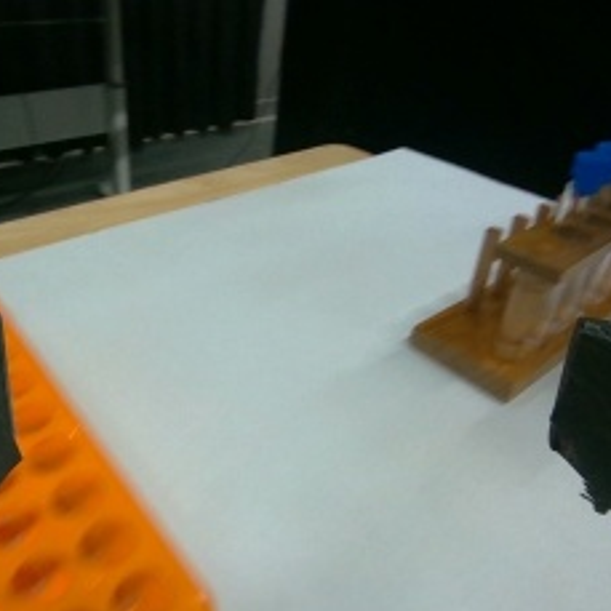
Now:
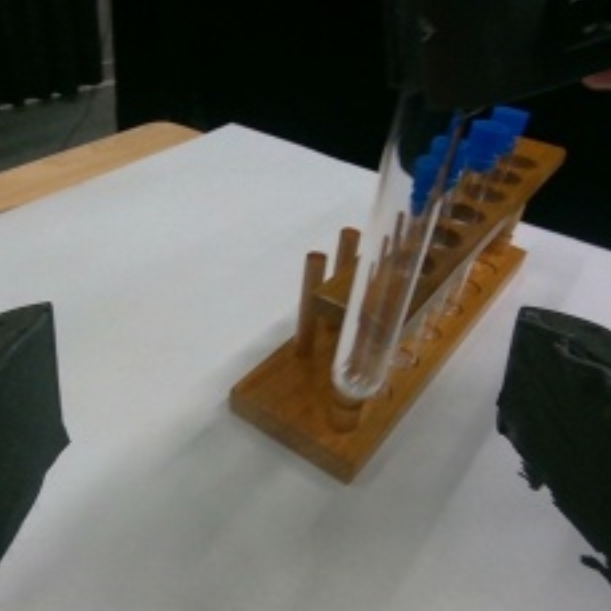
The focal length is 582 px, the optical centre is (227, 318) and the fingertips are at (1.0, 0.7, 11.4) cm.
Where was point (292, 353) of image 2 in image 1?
[464, 308]
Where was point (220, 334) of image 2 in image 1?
[399, 296]
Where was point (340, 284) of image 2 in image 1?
[519, 239]
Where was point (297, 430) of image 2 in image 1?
[464, 360]
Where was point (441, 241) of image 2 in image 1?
[597, 225]
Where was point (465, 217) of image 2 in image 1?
out of view
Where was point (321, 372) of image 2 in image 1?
[486, 323]
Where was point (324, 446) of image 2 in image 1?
[486, 373]
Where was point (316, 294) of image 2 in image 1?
[501, 243]
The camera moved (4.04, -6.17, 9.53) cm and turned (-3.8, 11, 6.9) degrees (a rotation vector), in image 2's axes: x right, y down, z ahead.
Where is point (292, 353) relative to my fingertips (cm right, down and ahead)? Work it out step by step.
In image 1: (464, 308)
Lens distortion: small
Corrected for the turn = (464, 308) rotated by (3.8, -11, -6.9) degrees = (338, 250)
Shift in y = 250 - 353 = -103 px
Pixels from centre = 250 - 318 = -68 px
Depth = (focal length × move down - pixels from centre × move ahead) / shift = (582 × (-6.17) - (-68) × 9.53) / (-103) = (-3590.94 - (-648.04)) / (-103) = -2942.9 / (-103) = 28.6 cm
Right of the camera = (x - centre x) × depth / focal length = (292 - 227) × 28.6 / 582 = 3.2 cm
Down from the camera = (y - centre y) × depth / focal length = (353 - 318) × 28.6 / 582 = 1.7 cm
From the fingertips = (right, down, depth) - fingertips = (3.2, 1.7, 28.6) - (1.0, 0.7, 11.4) = (2.2, 1.0, 17.2) cm
Is that point where the fingertips would close? no
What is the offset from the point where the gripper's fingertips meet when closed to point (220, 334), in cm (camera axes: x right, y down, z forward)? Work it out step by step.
In image 1: (399, 296)
Lens distortion: small
Corrected for the turn = (399, 296) rotated by (3.8, -11, -6.9) degrees = (278, 245)
Shift in y = 245 - 334 = -89 px
Pixels from centre = 245 - 318 = -73 px
Depth = (focal length × move down - pixels from centre × move ahead) / shift = (582 × (-6.17) - (-73) × 9.53) / (-89) = (-3590.94 - (-695.69)) / (-89) = -2895.25 / (-89) = 32.5 cm
Right of the camera = (x - centre x) × depth / focal length = (220 - 227) × 32.5 / 582 = -0.4 cm
Down from the camera = (y - centre y) × depth / focal length = (334 - 318) × 32.5 / 582 = 0.9 cm
From the fingertips = (right, down, depth) - fingertips = (-0.4, 0.9, 32.5) - (1.0, 0.7, 11.4) = (-1.4, 0.2, 21.1) cm
Is that point where the fingertips would close? no
